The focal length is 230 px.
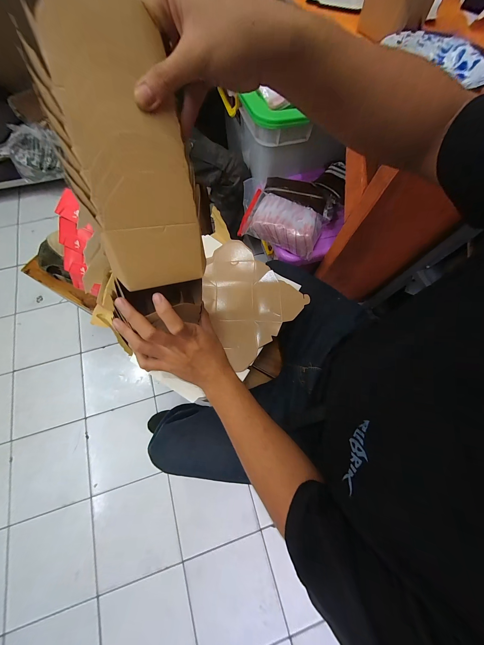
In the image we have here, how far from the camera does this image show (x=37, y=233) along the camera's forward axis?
1.251 m

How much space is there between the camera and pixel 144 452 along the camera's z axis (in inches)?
35.93

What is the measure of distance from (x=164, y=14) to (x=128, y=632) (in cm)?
140.4

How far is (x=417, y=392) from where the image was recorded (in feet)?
1.279

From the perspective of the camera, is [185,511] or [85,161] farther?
[185,511]

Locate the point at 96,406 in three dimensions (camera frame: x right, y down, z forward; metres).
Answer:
(-0.624, 0.360, 0.968)

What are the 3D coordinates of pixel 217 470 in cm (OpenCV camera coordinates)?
(-5.2, 31.2, 47.8)

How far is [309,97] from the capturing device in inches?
9.52

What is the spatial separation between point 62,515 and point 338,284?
130.2 cm

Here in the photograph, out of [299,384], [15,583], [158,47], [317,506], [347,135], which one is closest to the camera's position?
[158,47]

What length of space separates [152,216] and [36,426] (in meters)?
1.134

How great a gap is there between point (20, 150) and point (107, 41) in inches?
58.41

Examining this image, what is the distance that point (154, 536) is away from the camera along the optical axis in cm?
82.7

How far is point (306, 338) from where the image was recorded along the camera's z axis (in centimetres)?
52.4

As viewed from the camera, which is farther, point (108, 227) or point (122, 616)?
point (122, 616)

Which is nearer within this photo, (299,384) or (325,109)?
(325,109)

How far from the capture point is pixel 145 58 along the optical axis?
0.654ft

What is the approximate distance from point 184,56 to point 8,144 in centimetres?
160.4

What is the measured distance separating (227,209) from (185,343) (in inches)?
31.81

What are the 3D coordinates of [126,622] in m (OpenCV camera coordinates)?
(-0.380, 0.989, 0.747)

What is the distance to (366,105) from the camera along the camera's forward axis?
0.831 ft

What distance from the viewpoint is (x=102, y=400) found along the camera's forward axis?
0.984 m

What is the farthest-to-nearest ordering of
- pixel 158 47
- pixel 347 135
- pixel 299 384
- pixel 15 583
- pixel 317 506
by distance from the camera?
pixel 15 583 > pixel 299 384 > pixel 347 135 > pixel 317 506 > pixel 158 47
